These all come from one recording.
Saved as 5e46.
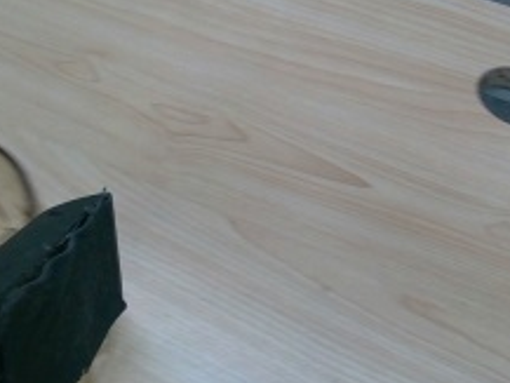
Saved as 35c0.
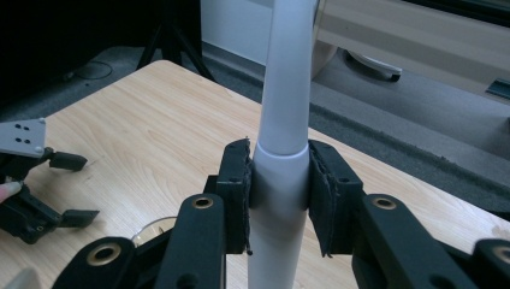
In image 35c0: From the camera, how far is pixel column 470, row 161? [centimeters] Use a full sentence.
Pixel column 470, row 161 is at a depth of 126.1 centimeters.
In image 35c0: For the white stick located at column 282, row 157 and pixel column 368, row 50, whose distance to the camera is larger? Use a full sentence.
Of the pair the white stick located at column 282, row 157 and pixel column 368, row 50, the one farther out is pixel column 368, row 50.
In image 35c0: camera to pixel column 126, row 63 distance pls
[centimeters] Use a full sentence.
Pixel column 126, row 63 lies at roughly 161.7 centimeters from the camera.
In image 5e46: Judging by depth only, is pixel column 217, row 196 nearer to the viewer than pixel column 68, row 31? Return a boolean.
true
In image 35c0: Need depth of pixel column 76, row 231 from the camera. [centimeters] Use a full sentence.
Relative to the camera, pixel column 76, row 231 sits at a depth of 32.1 centimeters.
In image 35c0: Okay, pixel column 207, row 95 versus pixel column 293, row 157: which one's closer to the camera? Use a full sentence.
Checking pixel column 207, row 95 against pixel column 293, row 157, the one with less depth is pixel column 293, row 157.
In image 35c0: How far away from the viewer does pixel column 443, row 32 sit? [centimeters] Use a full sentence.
From the lens, pixel column 443, row 32 is about 103.0 centimeters away.
